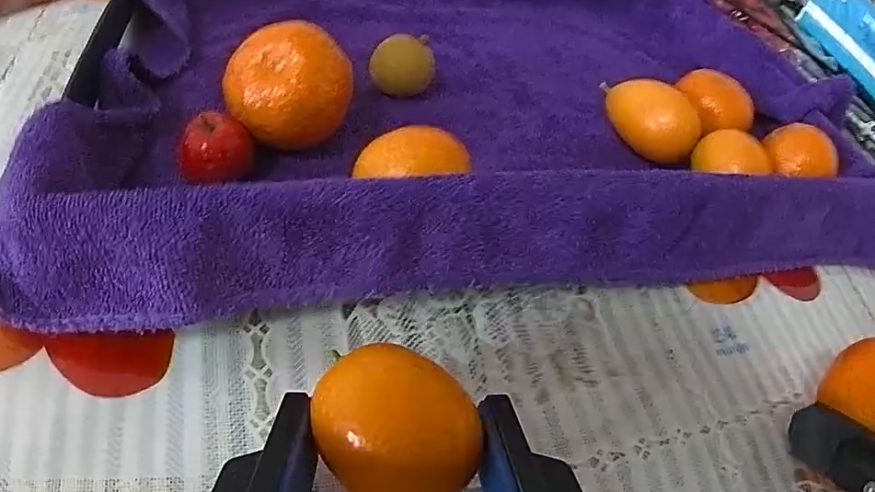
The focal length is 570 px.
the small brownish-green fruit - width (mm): 26
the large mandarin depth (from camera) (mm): 164
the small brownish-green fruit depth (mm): 207
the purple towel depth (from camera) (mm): 137
